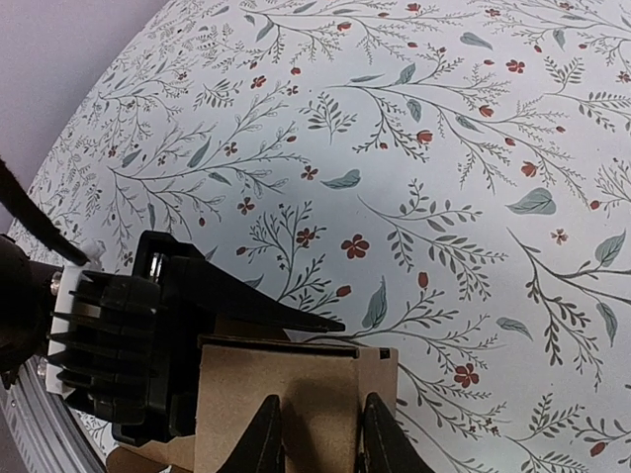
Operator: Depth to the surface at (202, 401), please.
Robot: 11.1 cm
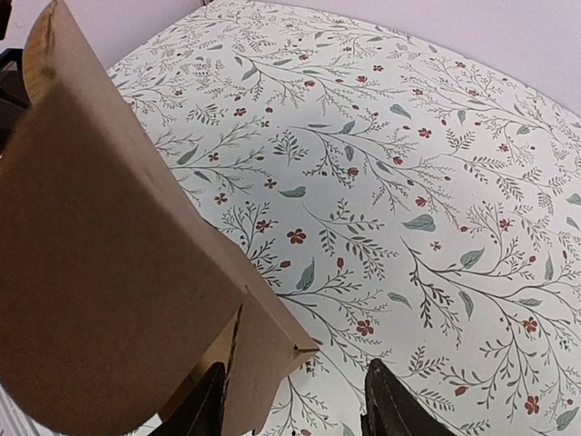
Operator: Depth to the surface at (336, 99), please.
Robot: 38.2 cm
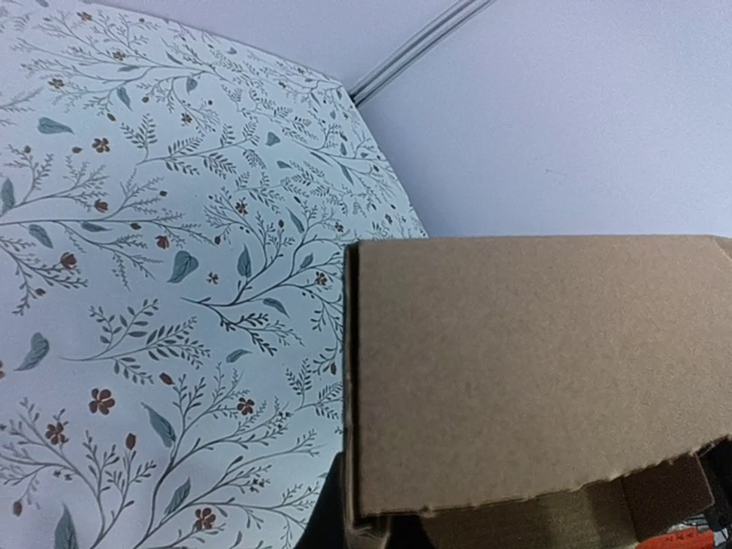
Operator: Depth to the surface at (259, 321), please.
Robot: 30.9 cm
